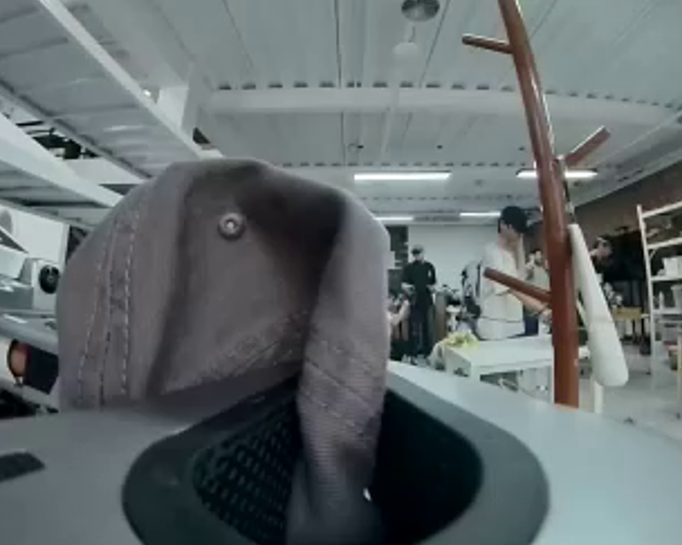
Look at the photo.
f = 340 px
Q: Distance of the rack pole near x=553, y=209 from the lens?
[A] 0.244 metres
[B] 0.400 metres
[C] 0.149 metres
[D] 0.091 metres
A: [B] 0.400 metres
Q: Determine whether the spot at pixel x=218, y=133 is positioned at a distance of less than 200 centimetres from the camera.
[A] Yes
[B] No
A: [B] No
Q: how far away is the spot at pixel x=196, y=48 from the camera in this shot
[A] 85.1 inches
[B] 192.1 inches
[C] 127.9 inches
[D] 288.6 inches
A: [A] 85.1 inches
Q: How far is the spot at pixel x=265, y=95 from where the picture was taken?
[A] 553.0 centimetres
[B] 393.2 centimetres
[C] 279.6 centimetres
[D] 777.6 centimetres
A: [C] 279.6 centimetres
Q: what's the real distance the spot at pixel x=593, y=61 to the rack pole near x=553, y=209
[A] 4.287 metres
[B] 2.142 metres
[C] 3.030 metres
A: [C] 3.030 metres
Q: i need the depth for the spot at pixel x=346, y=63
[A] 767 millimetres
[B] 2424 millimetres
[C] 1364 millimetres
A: [B] 2424 millimetres
